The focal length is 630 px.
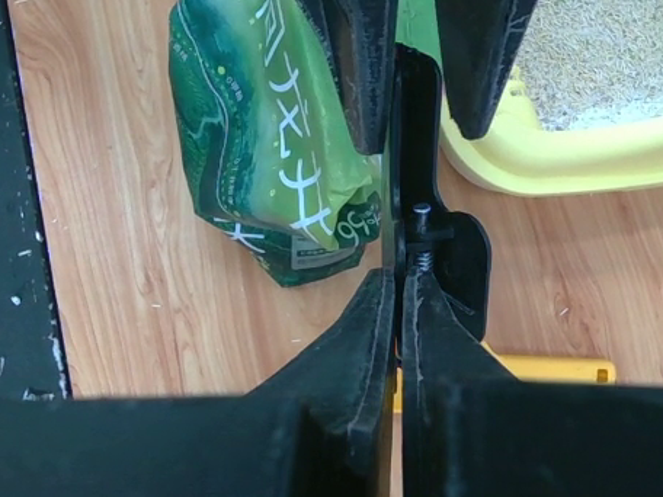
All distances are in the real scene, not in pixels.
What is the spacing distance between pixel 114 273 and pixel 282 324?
0.120 metres

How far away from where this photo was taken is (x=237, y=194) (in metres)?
0.339

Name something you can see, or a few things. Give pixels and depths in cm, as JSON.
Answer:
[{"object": "green pouch", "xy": [258, 128], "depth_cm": 33.7}, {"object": "black spring clip", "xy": [426, 230], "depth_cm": 14.4}]

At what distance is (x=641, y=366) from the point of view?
49.0 cm

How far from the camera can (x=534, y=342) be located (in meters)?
0.480

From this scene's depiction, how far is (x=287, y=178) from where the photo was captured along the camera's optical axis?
0.306 metres

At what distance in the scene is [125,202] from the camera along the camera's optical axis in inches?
17.93

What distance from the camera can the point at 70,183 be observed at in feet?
1.484

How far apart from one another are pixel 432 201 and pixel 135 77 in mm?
385

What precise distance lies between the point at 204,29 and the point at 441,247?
0.827 feet

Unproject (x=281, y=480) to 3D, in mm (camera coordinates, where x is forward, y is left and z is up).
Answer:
(36, 3, -13)

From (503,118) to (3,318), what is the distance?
35.1cm

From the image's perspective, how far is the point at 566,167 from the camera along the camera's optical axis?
0.405 meters

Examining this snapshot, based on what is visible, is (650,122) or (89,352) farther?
(89,352)

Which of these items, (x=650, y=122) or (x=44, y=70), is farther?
(x=44, y=70)

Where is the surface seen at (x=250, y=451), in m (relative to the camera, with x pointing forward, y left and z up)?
(0.034, 0.004, -0.011)

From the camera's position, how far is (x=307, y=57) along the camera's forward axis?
0.275 meters

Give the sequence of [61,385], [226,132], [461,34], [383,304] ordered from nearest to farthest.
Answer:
1. [383,304]
2. [461,34]
3. [226,132]
4. [61,385]
